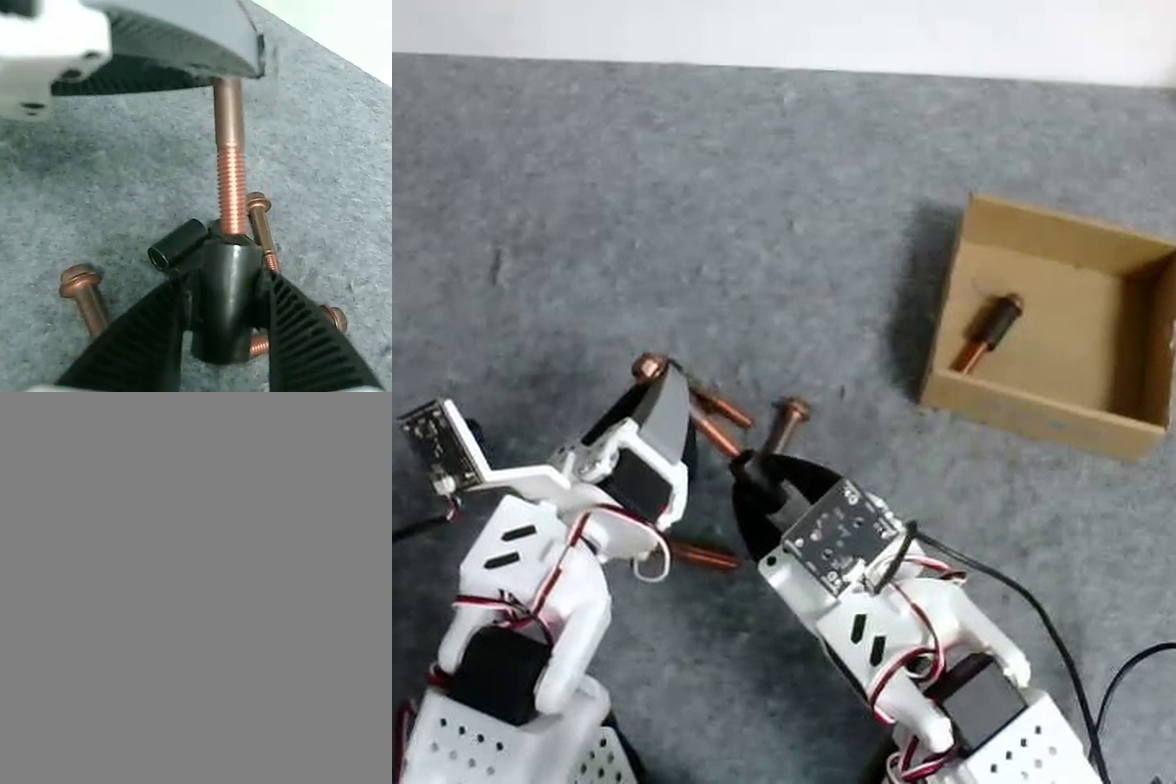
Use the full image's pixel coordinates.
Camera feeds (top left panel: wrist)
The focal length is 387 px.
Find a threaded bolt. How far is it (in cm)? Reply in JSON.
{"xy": [229, 164], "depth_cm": 12.1}
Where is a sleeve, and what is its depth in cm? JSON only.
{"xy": [218, 321], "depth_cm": 11.7}
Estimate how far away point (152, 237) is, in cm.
23.4
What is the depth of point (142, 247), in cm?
22.9
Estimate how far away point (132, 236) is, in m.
0.232
